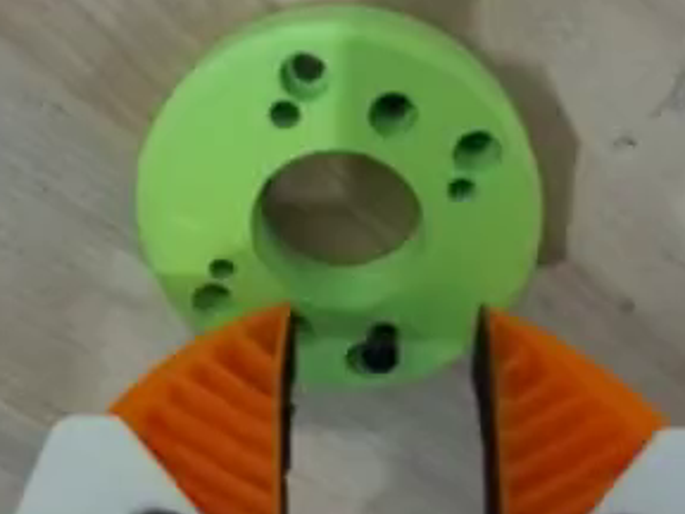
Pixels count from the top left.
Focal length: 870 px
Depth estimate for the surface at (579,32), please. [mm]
186 mm
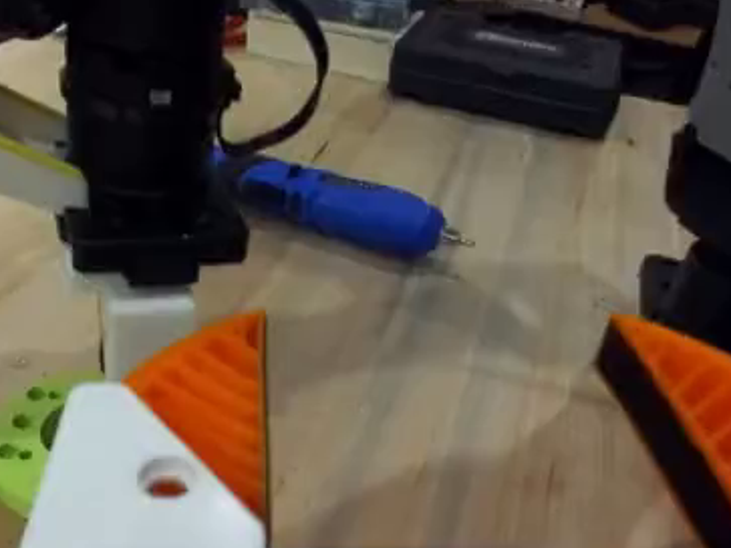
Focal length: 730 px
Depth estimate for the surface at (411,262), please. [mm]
541 mm
